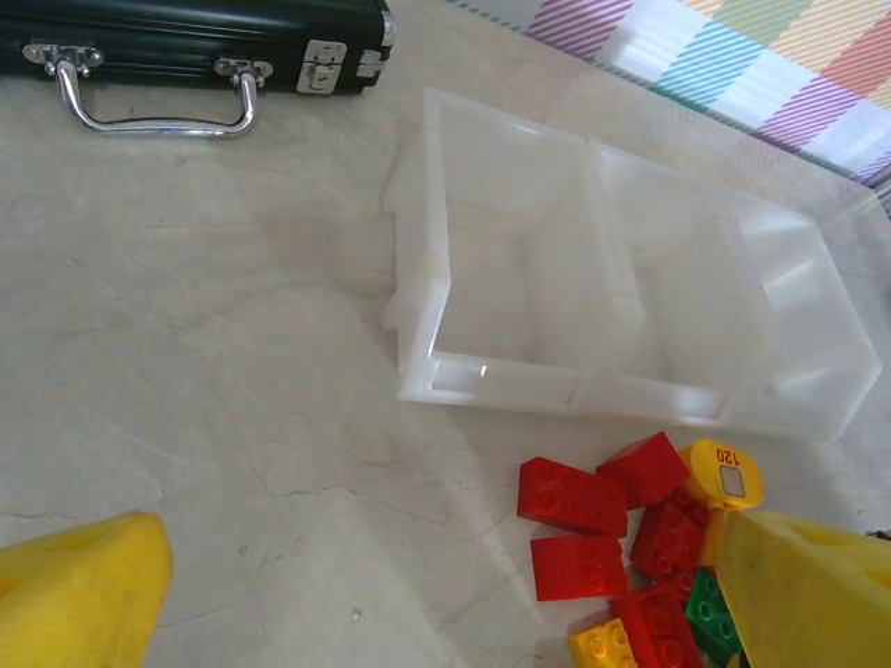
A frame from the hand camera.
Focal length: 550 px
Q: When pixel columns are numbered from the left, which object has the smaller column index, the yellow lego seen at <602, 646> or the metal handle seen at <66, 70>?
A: The metal handle
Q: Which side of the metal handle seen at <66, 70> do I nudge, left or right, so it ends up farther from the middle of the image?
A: Right
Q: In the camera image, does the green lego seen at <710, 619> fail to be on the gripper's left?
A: Yes
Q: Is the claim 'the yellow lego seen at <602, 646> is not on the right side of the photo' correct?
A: No
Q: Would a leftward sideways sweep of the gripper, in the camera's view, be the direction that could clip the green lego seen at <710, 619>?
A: No
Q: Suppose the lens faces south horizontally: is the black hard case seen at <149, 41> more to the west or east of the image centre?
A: East
